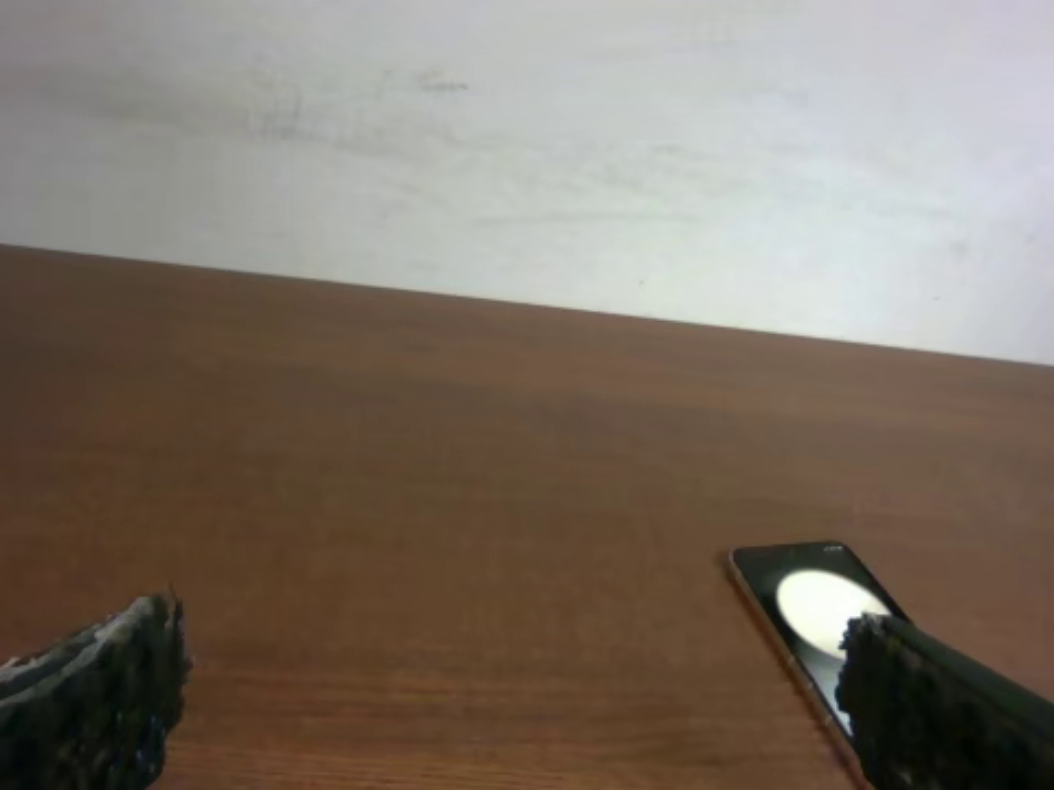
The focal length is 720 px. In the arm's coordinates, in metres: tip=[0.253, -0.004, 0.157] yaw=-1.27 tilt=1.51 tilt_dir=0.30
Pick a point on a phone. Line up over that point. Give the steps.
Phone: pixel (806, 602)
Spot straight below the gripper: below the image
Error right in the image: about 0.155 m
Error up in the image: about 0.184 m
Image right, in the arm's axes = (cos(yaw), sin(yaw)) = (cos(-1.27), sin(-1.27)) = (0.296, -0.955)
Image up, in the arm's axes = (-sin(yaw), cos(yaw)) = (0.955, 0.296)
Move = error right * image right + error up * image up = 0.155 * (0.296, -0.955) + 0.184 * (0.955, 0.296) = (0.222, -0.094) m
New position = tip + move = (0.253, -0.004) + (0.222, -0.094) = (0.475, -0.098) m
Length of the move = sqrt(0.222^2 + (-0.094)^2) = 0.241 m
Lined up before moving (within 0.02 m)? 0.241 >= 0.02, so no
